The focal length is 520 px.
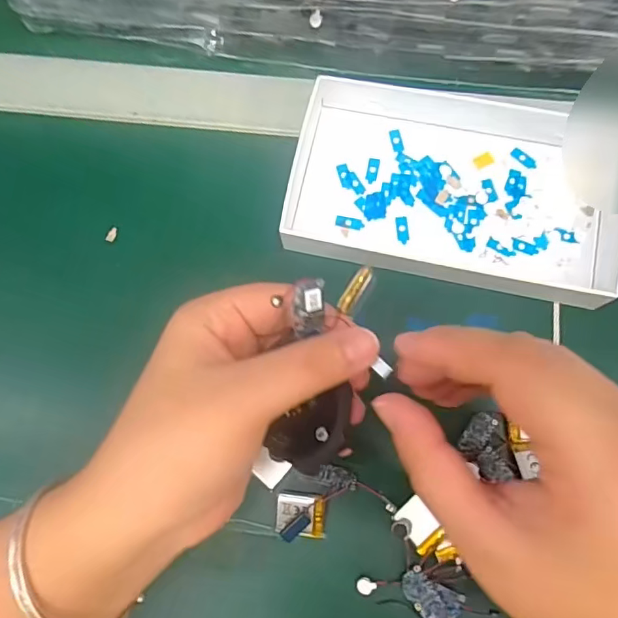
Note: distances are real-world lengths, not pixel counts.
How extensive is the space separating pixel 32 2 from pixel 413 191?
0.264 metres

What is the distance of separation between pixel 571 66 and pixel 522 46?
3.8cm

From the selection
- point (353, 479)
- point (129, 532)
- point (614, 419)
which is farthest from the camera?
point (353, 479)

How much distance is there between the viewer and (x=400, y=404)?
0.183 m

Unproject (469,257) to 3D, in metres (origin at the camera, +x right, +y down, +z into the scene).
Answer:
(0.090, -0.029, 0.291)

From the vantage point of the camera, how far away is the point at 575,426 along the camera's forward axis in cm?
14.1

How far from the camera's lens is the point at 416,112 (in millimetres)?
312

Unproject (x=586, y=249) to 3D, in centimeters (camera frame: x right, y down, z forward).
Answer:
(15.5, -3.3, 28.8)

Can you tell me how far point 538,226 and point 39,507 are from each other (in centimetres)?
27.9

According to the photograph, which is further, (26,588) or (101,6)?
(101,6)

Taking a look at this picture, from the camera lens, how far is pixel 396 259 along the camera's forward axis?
0.293 meters

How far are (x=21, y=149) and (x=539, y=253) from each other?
52.0cm

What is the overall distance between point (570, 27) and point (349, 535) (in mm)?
349

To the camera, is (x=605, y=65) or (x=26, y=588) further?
(x=605, y=65)

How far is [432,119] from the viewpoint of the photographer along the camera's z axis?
311 mm

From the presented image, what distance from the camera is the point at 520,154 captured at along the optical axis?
0.304 metres

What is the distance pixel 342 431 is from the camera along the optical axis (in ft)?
0.658

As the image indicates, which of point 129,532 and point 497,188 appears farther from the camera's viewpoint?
point 497,188

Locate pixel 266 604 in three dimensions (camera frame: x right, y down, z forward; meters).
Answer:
(-0.029, 0.200, 0.350)

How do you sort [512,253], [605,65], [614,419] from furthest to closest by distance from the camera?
[605,65] → [512,253] → [614,419]

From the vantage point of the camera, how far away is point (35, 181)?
0.566 m

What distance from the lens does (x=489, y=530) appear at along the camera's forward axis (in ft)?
0.530

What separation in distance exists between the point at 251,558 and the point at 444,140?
0.301m
